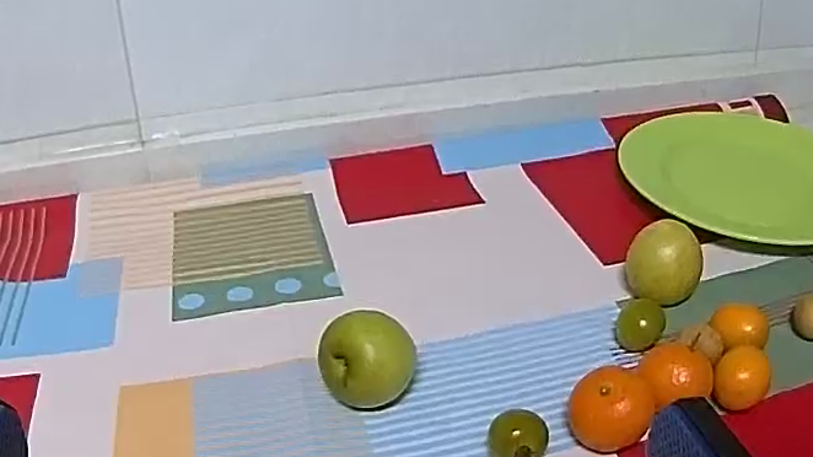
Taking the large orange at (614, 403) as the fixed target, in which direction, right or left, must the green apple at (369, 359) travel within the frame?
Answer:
right
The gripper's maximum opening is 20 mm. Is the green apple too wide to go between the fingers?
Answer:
yes
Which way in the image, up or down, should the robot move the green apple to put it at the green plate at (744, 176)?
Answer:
up
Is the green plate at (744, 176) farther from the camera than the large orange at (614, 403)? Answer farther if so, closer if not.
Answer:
farther
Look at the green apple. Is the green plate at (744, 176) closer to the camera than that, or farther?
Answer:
farther
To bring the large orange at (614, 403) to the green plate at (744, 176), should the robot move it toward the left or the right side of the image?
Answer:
right
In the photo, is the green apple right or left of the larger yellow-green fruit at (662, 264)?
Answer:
left
